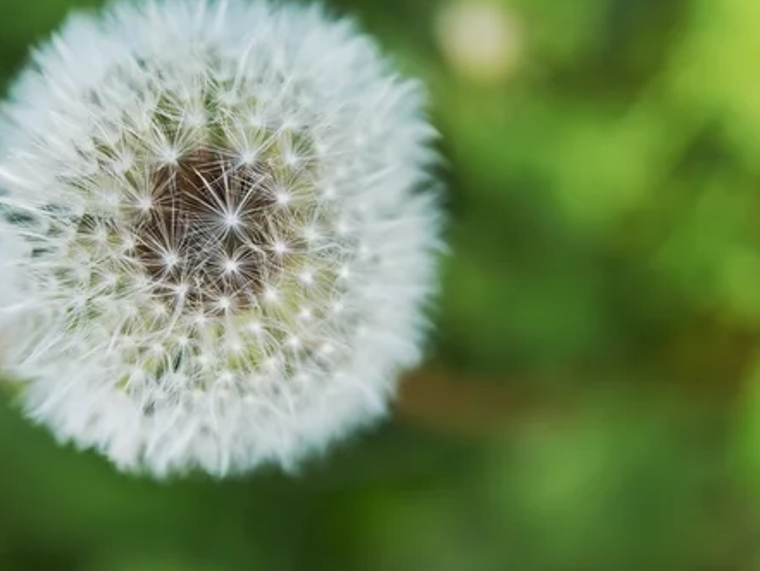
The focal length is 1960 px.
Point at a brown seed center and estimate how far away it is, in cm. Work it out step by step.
Position in the image: (209, 232)
Endpoints: (207, 311), (211, 149)
Size in pixels = √((211 - 207)² + (311 - 149)²) = 162 px
Real size ≈ 1.4 cm
Distance from the camera = focal length × real size / size in pixels = 1960 × 1.4 / 162 = 16.9 cm
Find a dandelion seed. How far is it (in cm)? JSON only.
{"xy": [204, 232], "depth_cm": 17.0}
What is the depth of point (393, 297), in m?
0.180
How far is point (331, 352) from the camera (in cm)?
17.6
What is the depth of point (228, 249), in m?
0.171
